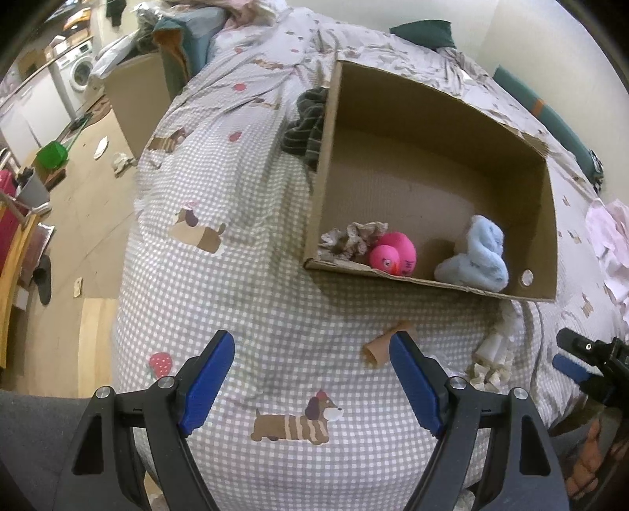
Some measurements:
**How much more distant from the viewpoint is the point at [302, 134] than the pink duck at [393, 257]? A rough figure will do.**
7 centimetres

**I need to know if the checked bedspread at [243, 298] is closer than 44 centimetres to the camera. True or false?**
true

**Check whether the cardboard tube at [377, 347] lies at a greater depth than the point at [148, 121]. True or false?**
false

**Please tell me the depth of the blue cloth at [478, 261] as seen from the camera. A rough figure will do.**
18 centimetres

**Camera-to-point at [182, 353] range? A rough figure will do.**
18 centimetres

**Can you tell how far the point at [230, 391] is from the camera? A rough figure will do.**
18 centimetres

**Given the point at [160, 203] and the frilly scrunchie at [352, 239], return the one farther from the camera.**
the point at [160, 203]

